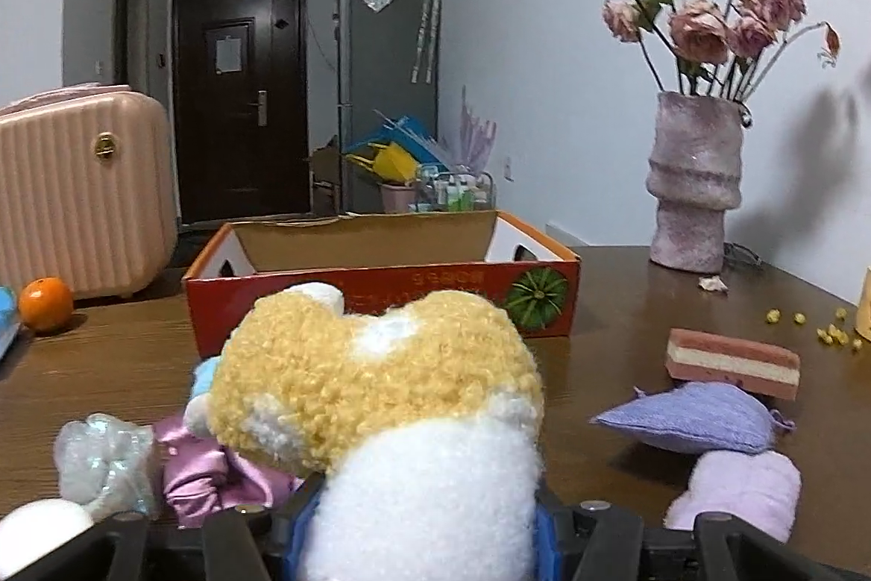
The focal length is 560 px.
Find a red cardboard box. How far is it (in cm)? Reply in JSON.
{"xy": [382, 289], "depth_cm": 43.8}
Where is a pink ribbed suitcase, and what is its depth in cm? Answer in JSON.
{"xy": [48, 198], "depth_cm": 49.9}
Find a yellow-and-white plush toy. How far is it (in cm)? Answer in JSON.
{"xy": [397, 414], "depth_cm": 12.8}
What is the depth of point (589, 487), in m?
0.297
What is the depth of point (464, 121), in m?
2.513
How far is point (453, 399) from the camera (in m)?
0.129
